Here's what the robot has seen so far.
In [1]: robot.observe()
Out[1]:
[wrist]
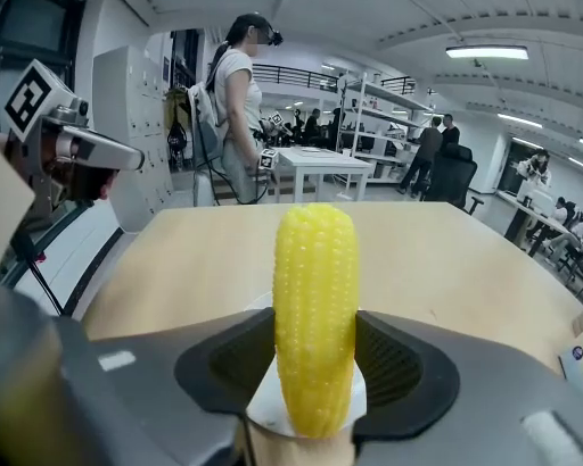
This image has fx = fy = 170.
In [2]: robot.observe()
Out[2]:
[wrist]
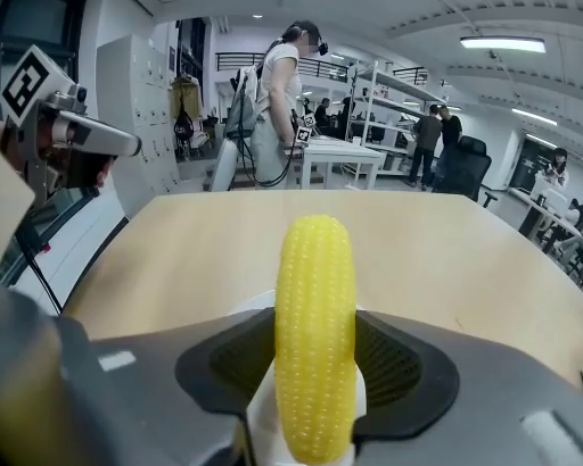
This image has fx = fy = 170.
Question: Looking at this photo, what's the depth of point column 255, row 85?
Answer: It's roughly 0.721 metres from the lens.

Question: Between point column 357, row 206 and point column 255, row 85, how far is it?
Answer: I get 0.865 metres.

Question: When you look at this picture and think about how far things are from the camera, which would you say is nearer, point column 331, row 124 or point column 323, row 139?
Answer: The closer one is point column 323, row 139.

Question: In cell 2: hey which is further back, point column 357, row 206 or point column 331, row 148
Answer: Point column 331, row 148 is deeper.

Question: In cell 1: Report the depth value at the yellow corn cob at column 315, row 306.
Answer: About 0.089 metres from the camera.

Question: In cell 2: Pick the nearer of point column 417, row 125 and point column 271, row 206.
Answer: Point column 271, row 206 is in front.

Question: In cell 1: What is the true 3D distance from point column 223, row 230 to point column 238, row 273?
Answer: Roughly 0.127 metres.

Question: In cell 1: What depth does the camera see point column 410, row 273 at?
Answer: Approximately 0.239 metres.

